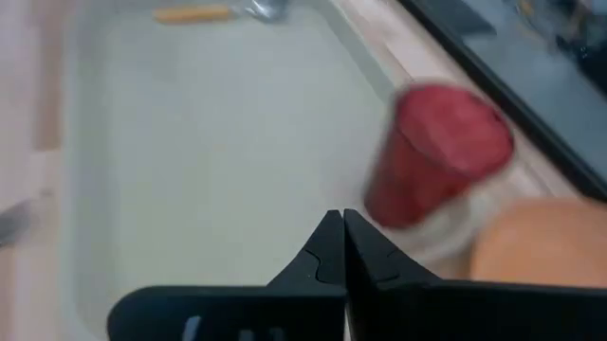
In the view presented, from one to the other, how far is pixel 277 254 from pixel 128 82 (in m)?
0.26

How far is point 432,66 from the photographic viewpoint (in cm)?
44.3

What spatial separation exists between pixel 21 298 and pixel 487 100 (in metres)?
0.52

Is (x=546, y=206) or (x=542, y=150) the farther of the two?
(x=542, y=150)

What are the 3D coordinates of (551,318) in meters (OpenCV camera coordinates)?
(0.029, 0.017, 0.036)

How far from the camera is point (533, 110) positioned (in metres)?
0.40

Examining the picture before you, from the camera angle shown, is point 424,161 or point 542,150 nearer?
point 424,161

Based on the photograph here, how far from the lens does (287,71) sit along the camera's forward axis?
0.39 meters

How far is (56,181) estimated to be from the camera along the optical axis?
0.27 m

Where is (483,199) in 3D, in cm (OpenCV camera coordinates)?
(18.0, 2.8, 31.4)

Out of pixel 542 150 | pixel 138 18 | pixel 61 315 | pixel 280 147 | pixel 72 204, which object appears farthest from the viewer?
pixel 138 18

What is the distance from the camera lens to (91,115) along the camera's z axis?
313 millimetres

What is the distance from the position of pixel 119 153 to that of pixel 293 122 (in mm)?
174

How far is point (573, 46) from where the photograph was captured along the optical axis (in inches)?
92.11

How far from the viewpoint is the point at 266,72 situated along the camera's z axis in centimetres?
38.4

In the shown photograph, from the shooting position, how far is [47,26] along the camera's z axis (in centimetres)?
38.4

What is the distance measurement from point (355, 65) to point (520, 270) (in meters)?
0.30

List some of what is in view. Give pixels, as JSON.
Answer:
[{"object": "spoon", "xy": [204, 12]}]
